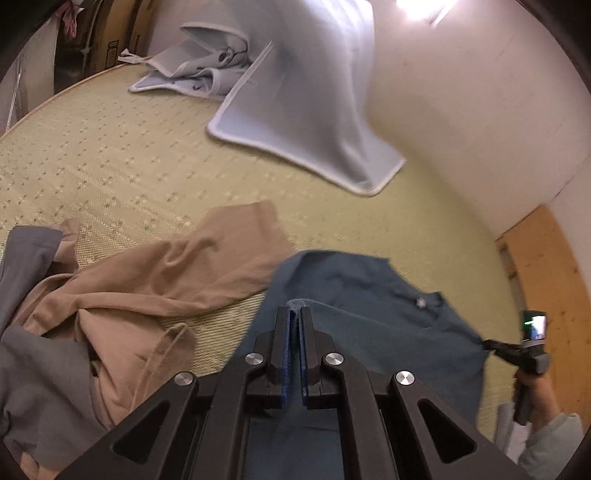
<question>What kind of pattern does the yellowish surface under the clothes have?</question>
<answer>It has a woven texture with small repeated marks scattered over it.</answer>
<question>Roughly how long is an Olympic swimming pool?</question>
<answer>About 50 metres</answer>
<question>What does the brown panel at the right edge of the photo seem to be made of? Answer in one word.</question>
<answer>Wood</answer>
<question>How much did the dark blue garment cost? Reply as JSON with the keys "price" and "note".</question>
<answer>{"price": null, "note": "The photo doesn't show what the garment cost."}</answer>
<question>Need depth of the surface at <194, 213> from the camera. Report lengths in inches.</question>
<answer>Approx. 9.3 inches.</answer>
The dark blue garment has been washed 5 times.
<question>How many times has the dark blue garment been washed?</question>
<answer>5 times</answer>
